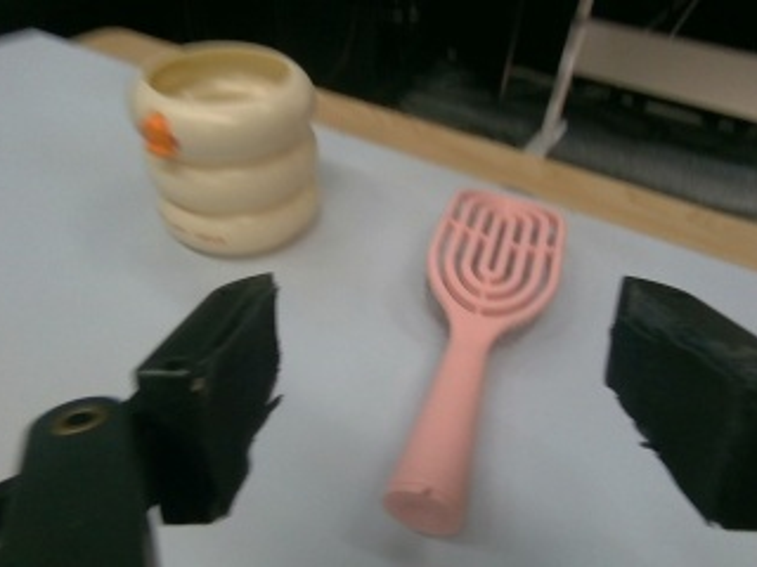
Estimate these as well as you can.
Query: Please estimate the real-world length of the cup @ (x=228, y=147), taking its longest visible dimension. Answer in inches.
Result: 5.1 in
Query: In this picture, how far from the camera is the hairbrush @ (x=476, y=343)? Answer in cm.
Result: 25.5 cm
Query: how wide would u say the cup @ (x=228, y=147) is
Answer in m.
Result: 0.093 m
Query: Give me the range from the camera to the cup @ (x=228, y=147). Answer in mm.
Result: 266 mm
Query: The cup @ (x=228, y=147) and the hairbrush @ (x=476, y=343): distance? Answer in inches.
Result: 6.4 in
